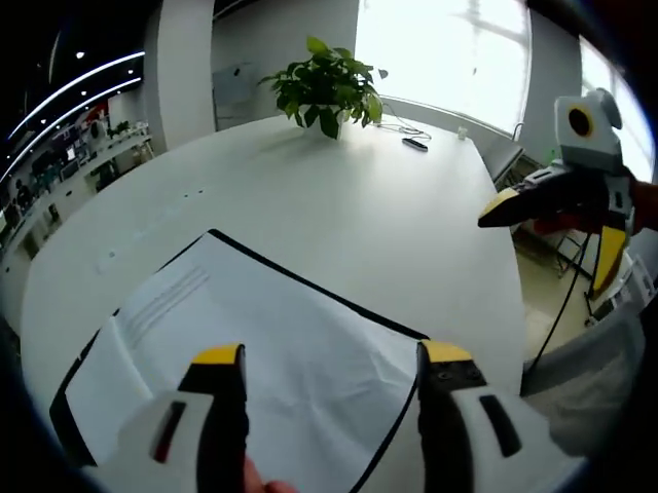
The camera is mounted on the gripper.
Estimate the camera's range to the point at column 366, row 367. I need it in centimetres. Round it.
Maybe 15 cm.

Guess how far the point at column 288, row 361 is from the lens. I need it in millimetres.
The depth is 156 mm.

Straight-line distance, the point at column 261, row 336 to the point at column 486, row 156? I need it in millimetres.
Somewhere around 2366 mm.

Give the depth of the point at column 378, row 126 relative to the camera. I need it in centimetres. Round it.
It's 95 cm away.

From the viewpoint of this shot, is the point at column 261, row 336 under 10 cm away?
No.

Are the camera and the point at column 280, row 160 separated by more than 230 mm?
Yes.

